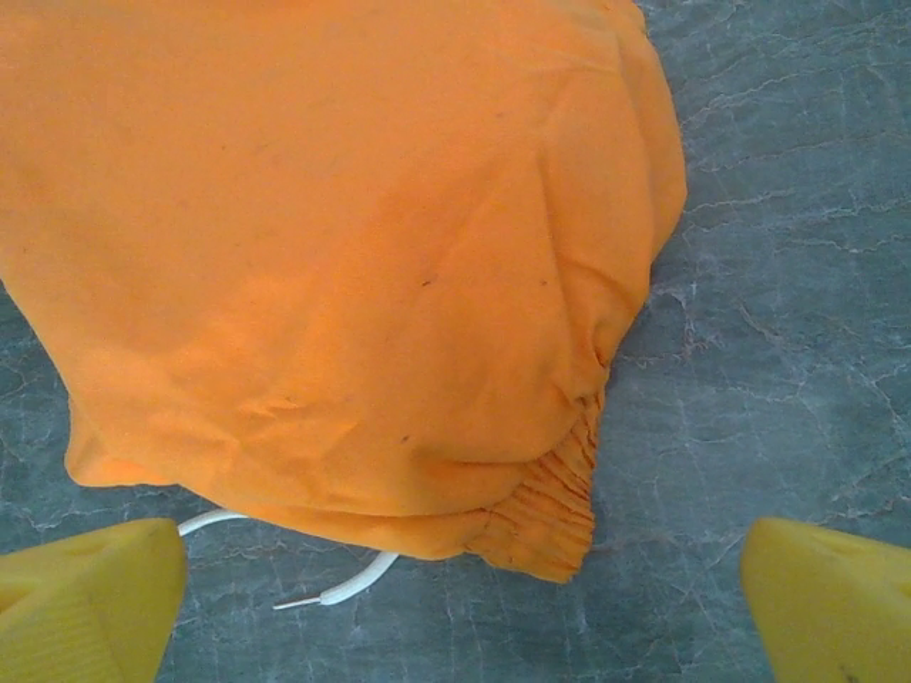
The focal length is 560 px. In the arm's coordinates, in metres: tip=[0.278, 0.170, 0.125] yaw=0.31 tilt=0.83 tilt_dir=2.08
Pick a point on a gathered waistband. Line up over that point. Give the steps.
Gathered waistband: at (548, 512)
Where the gripper would land: (515, 544)
Error right in the picture ≈ 0.010 m
Error up in the picture ≈ 0.009 m
Picture right, in the arm's axes = (cos(yaw), sin(yaw)) = (cos(0.31), sin(0.31)) = (0.952, 0.305)
Picture up, in the arm's axes = (-sin(yaw), cos(yaw)) = (-0.305, 0.952)
Move = error right × picture right + error up × picture up = 0.010 × (0.952, 0.305) + 0.009 × (-0.305, 0.952) = (0.007, 0.012) m
Goal = tip + move = (0.278, 0.170) + (0.007, 0.012) = (0.285, 0.182) m
Length of the move = √(0.007² + 0.012²) = 0.014 m
Already lined up (within 0.02 m)? 0.014 < 0.02, so yes
